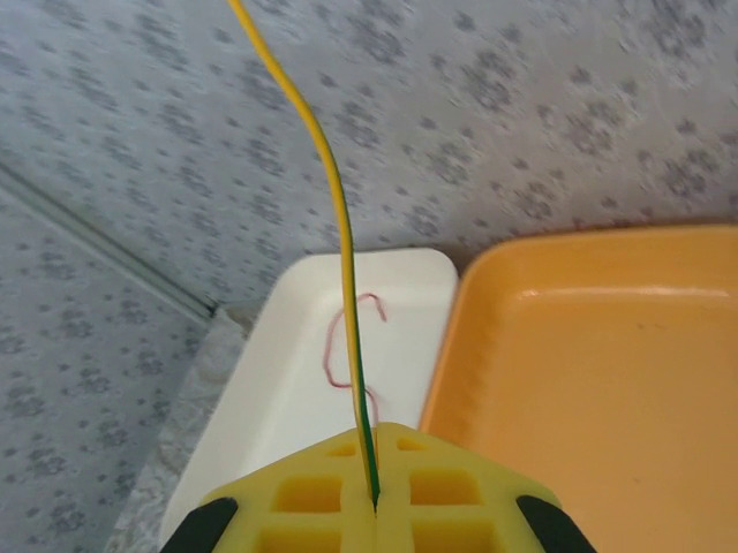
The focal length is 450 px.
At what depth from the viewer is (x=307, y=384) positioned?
1.827 ft

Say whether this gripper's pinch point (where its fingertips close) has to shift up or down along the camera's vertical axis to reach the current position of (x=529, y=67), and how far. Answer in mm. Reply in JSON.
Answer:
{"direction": "up", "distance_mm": 179}

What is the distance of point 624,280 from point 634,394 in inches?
3.98

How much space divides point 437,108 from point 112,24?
0.895ft

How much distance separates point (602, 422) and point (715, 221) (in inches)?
7.67

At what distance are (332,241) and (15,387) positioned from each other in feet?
1.494

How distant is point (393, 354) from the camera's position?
0.513 meters

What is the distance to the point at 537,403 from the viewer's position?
398 mm

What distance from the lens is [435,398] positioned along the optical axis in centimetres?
37.6

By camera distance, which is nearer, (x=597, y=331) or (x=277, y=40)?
(x=277, y=40)

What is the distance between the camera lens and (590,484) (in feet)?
1.127

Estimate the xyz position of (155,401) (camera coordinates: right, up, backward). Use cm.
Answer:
(-35.1, -20.3, -73.0)

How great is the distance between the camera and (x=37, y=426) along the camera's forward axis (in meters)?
0.592

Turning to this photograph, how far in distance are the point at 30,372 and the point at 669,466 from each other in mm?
721

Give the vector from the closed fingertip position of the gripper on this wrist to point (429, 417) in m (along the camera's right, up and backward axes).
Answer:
(0.047, -0.080, -0.276)

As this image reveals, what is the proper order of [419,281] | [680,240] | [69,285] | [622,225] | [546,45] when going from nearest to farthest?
[546,45] → [680,240] → [622,225] → [419,281] → [69,285]

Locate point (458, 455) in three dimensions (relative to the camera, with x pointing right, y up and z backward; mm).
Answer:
(15, -30, -76)

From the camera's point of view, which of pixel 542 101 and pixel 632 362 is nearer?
pixel 542 101

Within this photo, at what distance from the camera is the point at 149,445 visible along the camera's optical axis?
714 mm

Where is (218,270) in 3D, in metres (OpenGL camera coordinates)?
(-0.234, 0.011, -0.691)

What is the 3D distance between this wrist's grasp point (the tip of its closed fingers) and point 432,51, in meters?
0.298

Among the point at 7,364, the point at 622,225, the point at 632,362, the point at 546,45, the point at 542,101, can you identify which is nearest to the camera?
the point at 546,45

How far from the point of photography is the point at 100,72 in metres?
0.409

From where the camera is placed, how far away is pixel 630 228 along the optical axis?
1.333 feet

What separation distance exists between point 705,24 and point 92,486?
0.837 metres

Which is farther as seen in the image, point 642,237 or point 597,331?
point 597,331

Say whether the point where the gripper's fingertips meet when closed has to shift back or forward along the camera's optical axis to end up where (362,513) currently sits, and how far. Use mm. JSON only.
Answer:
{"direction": "back", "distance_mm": 33}
